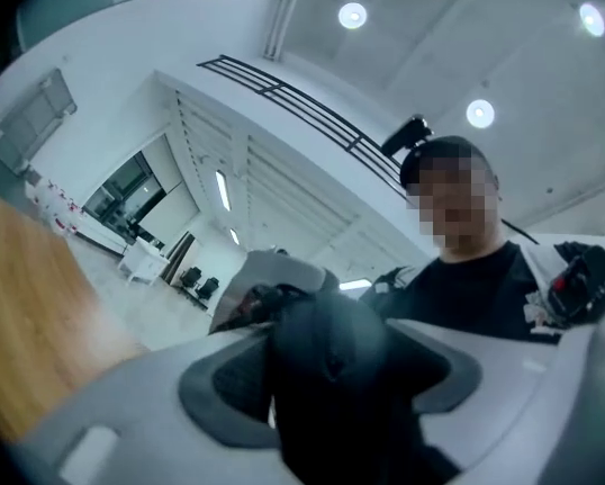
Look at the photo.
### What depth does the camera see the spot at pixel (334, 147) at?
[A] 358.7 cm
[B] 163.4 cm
B

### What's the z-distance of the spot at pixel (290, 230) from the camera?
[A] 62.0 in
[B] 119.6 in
B

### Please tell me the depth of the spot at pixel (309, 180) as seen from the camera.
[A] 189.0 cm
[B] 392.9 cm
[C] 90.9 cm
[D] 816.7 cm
A

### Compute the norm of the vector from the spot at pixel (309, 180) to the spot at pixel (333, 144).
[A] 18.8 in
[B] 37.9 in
A

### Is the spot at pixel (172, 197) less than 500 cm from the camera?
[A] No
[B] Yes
B

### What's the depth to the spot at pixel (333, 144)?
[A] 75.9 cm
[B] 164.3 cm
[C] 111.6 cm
B

